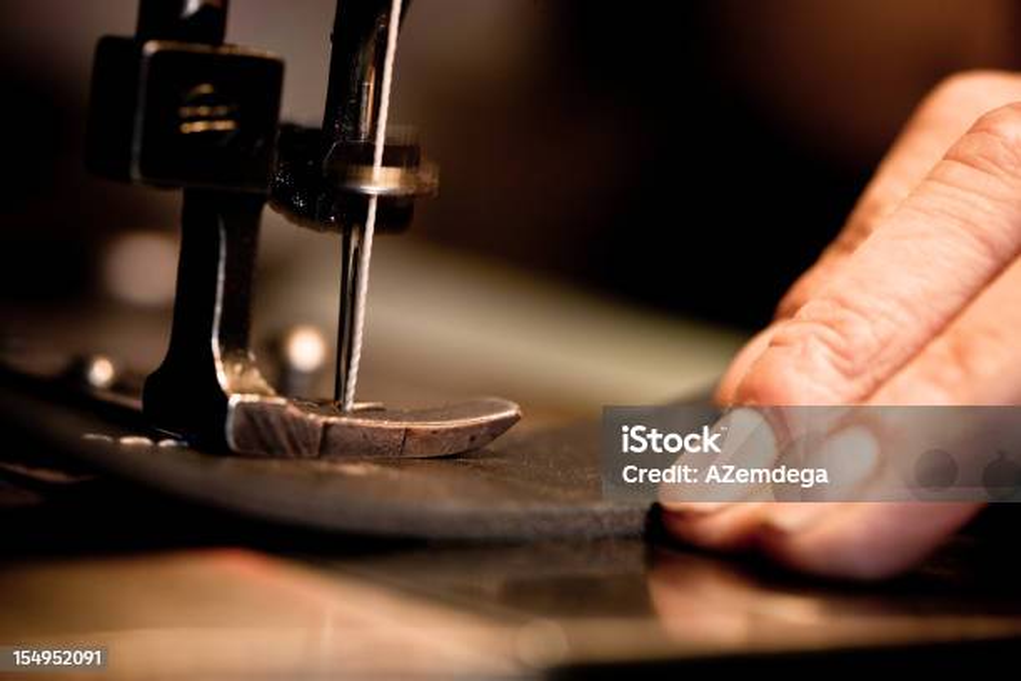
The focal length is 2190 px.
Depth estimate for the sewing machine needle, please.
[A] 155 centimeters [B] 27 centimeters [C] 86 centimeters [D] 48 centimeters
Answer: [B] 27 centimeters
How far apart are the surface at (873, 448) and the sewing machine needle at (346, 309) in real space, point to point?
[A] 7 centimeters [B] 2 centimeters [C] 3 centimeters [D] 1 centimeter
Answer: [A] 7 centimeters
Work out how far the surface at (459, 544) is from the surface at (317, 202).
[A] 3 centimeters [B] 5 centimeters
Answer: [B] 5 centimeters
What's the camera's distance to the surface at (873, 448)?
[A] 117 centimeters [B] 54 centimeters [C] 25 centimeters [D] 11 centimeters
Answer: [C] 25 centimeters
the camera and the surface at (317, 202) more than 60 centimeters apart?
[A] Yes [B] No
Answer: [B] No
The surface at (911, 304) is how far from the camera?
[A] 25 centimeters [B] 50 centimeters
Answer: [A] 25 centimeters
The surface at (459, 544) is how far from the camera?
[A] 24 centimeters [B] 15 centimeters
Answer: [A] 24 centimeters
